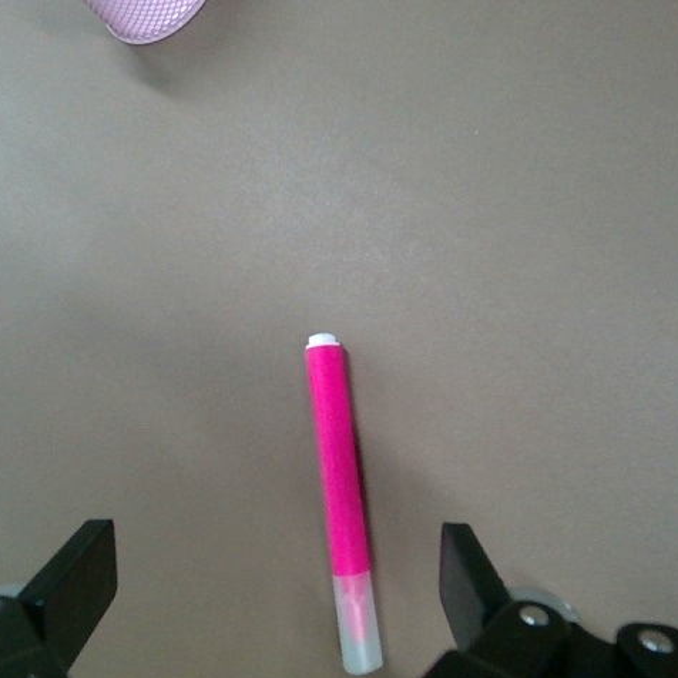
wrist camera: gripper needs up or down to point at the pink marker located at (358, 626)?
Down.

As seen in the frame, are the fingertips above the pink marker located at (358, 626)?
Yes.

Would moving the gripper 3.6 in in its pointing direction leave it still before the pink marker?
No.

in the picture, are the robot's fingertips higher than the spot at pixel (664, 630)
Yes.

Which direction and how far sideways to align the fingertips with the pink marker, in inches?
Right 1.1 in.

